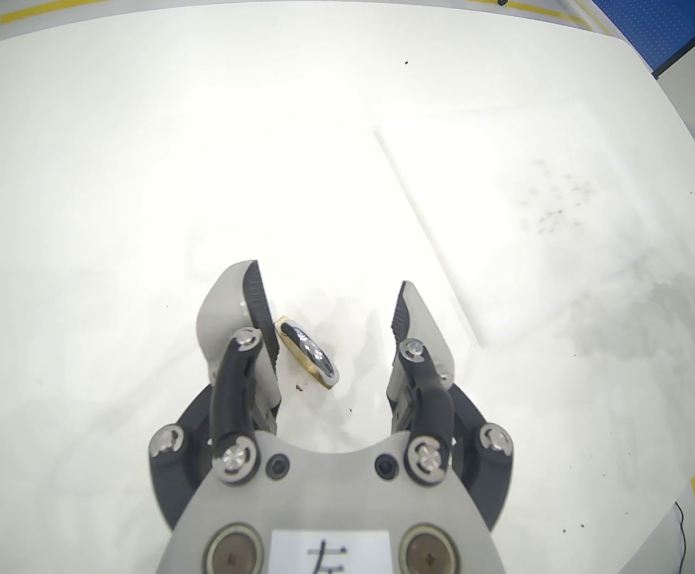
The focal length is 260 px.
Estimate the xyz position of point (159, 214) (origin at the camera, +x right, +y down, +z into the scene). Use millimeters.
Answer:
(-116, -47, 165)

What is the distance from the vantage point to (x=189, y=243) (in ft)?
0.54

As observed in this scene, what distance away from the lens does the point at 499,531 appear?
0.17 metres

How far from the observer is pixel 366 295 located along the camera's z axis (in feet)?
0.60

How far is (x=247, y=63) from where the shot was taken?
20.6 cm

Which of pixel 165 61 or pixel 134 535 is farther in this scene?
pixel 165 61

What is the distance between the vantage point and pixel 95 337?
14.3 cm

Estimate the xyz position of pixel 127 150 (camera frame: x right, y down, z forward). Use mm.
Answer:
(-145, -94, 170)

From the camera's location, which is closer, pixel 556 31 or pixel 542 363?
pixel 542 363

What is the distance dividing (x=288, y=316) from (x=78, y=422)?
130 millimetres

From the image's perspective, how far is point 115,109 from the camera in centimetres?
17.4

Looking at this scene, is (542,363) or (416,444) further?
(542,363)

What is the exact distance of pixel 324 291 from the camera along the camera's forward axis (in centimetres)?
17.6

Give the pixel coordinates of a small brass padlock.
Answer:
(305, 354)

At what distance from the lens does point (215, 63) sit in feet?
0.66

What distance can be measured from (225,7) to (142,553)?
41.1cm

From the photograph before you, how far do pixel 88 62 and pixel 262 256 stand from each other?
21.3cm

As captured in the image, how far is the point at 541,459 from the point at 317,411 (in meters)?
0.17
